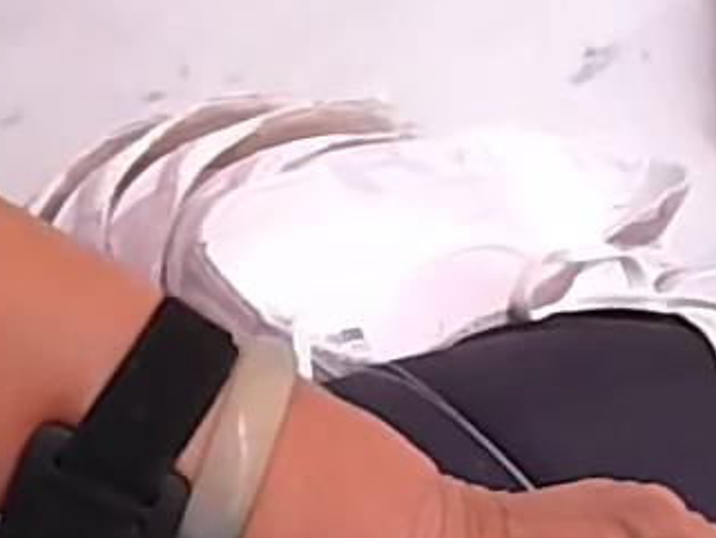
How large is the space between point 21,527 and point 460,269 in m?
0.302

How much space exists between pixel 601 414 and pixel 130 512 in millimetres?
174

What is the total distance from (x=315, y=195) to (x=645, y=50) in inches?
15.50

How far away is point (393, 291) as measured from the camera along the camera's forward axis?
0.563 meters

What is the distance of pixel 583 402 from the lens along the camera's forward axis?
1.317 feet

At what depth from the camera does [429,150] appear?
56.7 centimetres

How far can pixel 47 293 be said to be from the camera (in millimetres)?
277

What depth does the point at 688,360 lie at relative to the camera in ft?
1.335

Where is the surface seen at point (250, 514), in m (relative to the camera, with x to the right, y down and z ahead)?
(-0.023, 0.053, 0.275)

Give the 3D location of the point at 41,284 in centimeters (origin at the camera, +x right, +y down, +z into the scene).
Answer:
(-6.7, 0.4, 27.7)

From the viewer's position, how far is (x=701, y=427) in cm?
38.8

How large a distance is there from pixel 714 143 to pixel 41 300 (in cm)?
64.0

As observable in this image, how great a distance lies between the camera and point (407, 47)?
3.006 feet

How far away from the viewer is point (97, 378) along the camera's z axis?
0.899ft

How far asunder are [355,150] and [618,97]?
1.154ft

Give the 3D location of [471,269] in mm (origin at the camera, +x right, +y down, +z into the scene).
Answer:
(49, 0, 559)

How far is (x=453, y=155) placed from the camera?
0.565 meters

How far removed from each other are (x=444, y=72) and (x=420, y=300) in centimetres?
37.7
